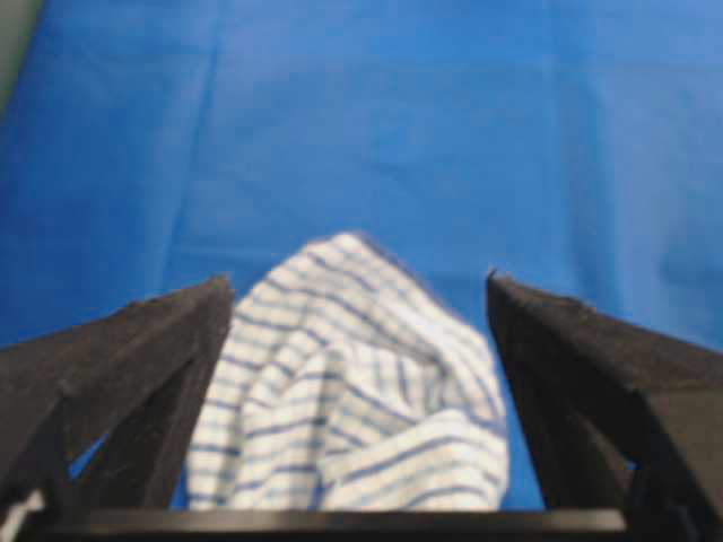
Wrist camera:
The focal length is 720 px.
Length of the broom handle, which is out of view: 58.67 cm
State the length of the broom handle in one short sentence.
The broom handle is 58.67 cm long.

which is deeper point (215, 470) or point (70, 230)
Point (70, 230).

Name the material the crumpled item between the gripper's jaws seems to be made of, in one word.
Fabric

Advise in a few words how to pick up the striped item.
Pinch a raised fold and lift gently.

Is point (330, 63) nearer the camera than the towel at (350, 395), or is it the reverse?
The towel at (350, 395).

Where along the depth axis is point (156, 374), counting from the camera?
4.8in.

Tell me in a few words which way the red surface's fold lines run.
The surface is blue, not red.

